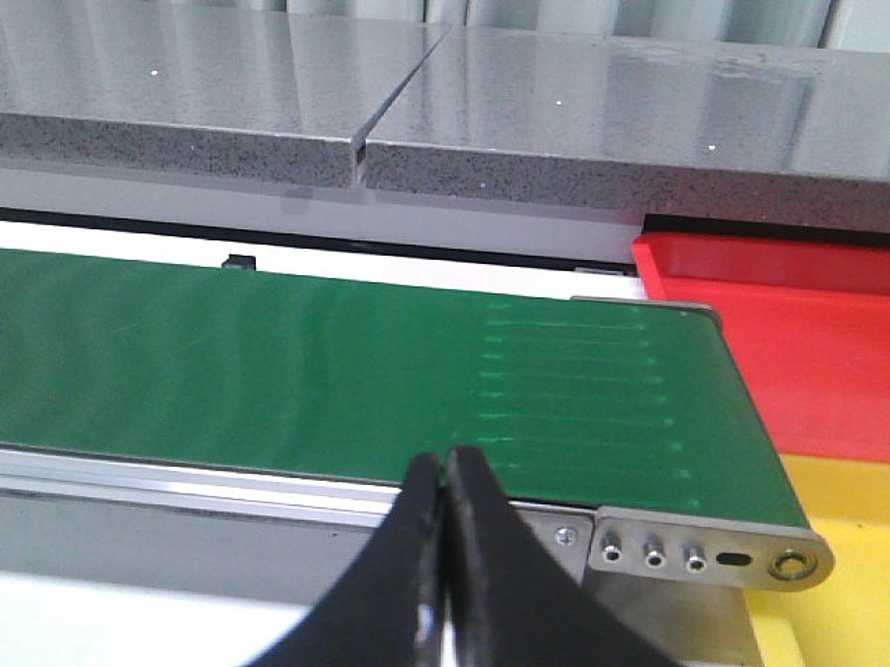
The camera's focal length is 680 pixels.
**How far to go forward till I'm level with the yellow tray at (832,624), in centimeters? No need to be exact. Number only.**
12

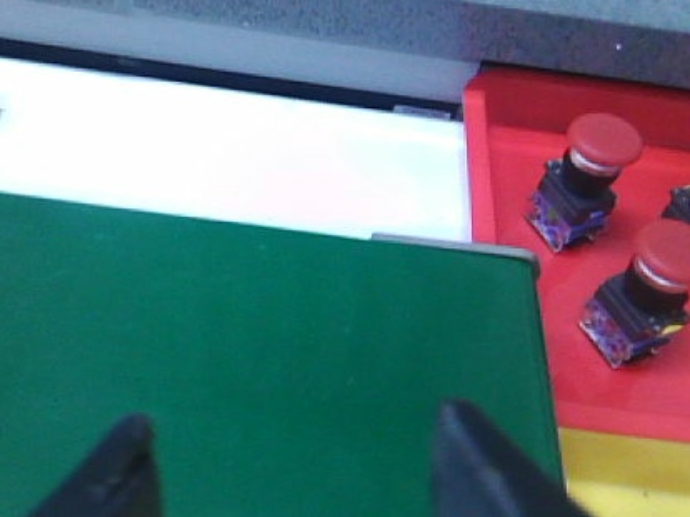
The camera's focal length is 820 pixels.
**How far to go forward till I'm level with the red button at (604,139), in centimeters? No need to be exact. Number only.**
32

